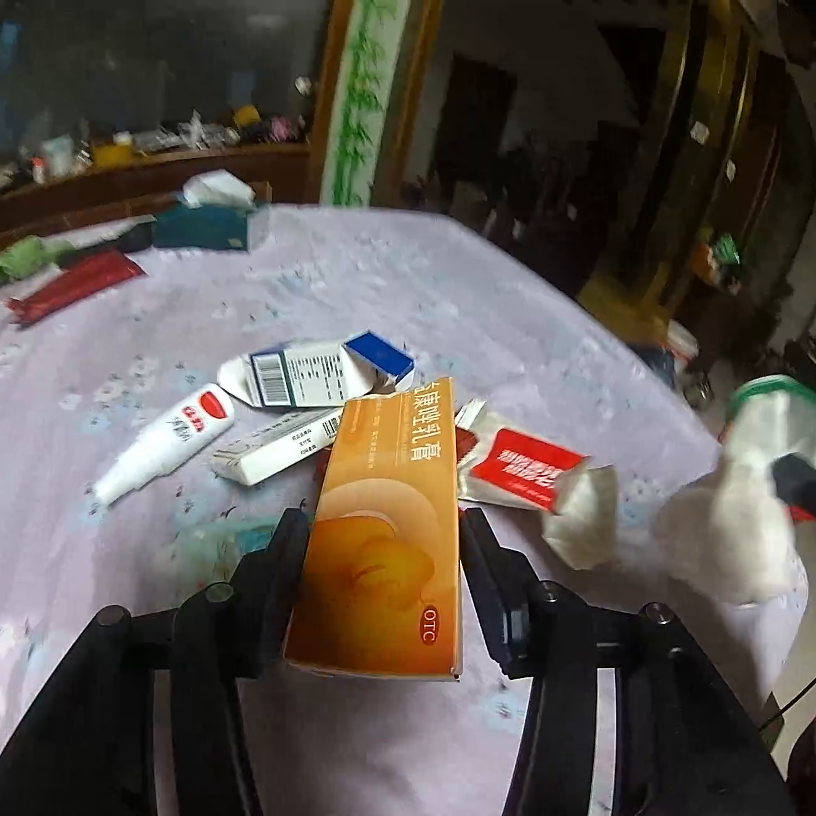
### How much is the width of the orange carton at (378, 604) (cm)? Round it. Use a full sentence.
Edge to edge, the orange carton at (378, 604) spans 4 centimeters.

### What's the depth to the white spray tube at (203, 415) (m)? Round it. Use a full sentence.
The range from the camera to the white spray tube at (203, 415) is 0.20 meters.

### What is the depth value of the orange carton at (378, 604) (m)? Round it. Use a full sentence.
Looking through the camera, the orange carton at (378, 604) is about 0.09 meters away.

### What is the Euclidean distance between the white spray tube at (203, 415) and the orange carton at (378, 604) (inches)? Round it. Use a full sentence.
Taking depth into account, the white spray tube at (203, 415) and the orange carton at (378, 604) are 6 inches apart.

